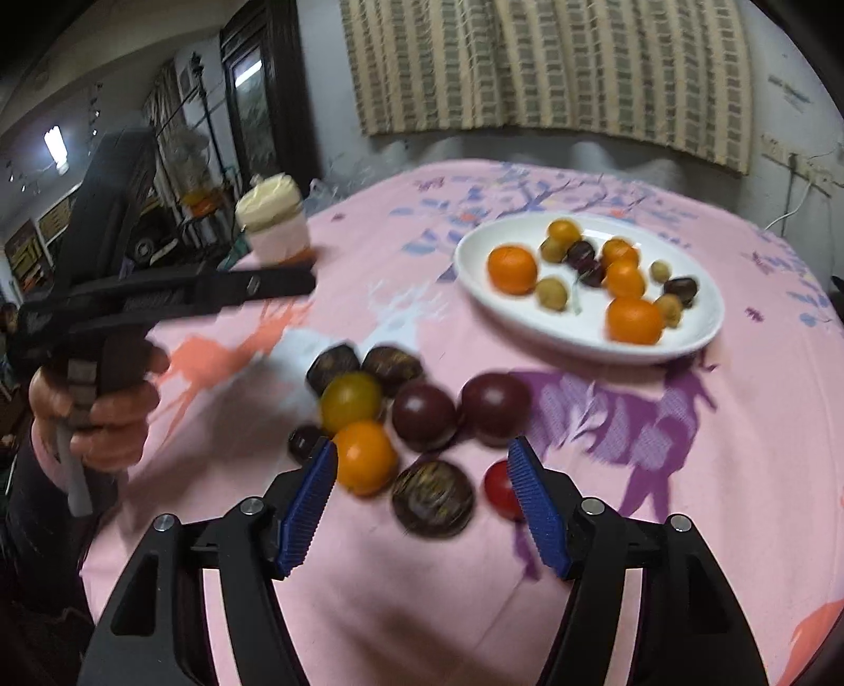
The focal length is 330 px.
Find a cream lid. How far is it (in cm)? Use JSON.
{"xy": [275, 221], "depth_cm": 31.7}
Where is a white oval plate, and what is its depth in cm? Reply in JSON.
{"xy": [475, 295], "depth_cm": 22.7}
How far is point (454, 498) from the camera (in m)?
0.141
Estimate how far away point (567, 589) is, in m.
0.112
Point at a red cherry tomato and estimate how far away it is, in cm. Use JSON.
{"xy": [501, 491], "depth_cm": 13.8}
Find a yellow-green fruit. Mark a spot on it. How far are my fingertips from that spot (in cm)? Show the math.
Where the fingertips would meet: at (426, 449), depth ≈ 12.9 cm
Yellow-green fruit: at (351, 401), depth ≈ 17.8 cm
Ahead = object depth - fingertip depth = 17.8 - 12.9 = 4.9 cm
Right of the fingertips ≈ -4.2 cm
Down from the fingertips ≈ -1.3 cm
Straight-line distance = √(ahead² + right² + down²) = √(4.9² + (-4.2)² + (-1.3)²) = 6.6 cm
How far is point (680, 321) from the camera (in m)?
0.215
